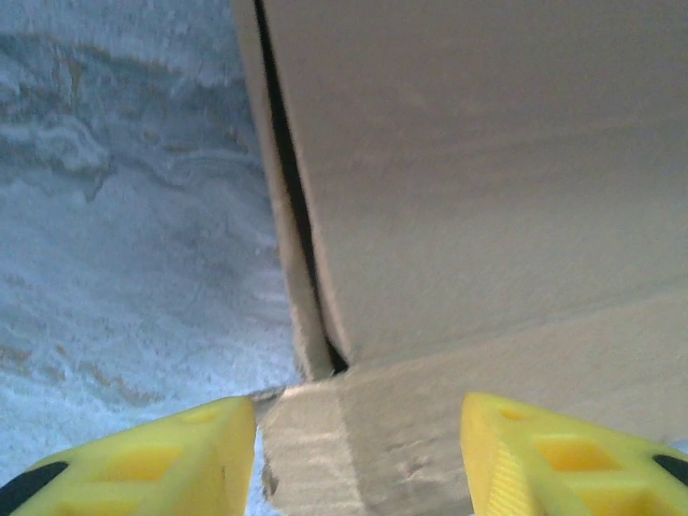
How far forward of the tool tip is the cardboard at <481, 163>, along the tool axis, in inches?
Approx. 5.7in.
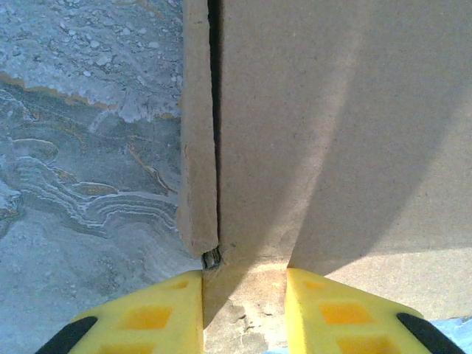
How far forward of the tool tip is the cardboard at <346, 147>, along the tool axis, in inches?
Approx. 0.9in.
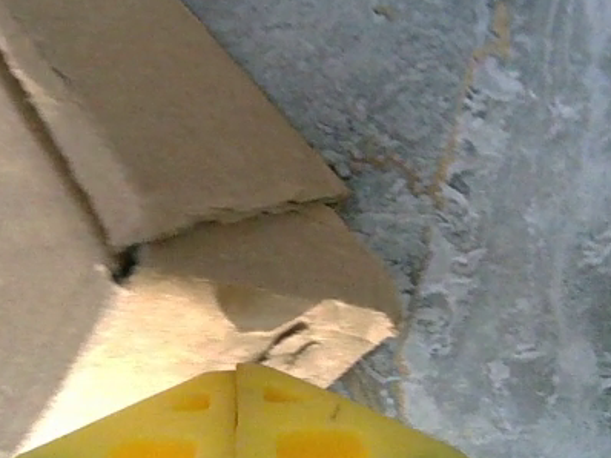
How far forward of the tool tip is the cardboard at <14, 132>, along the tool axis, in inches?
Approx. 0.7in.
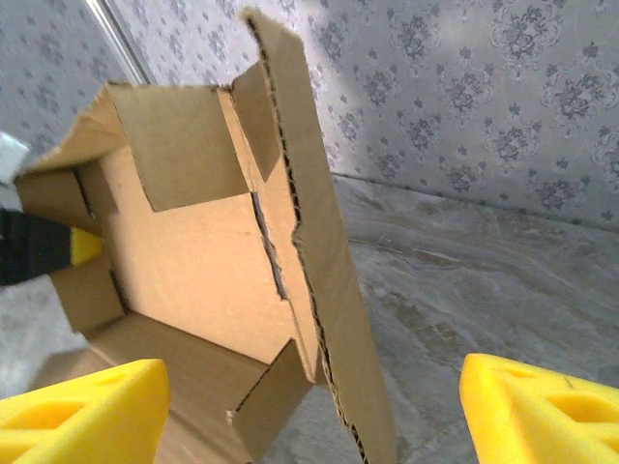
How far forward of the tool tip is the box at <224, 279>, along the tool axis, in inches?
Approx. 5.4in.
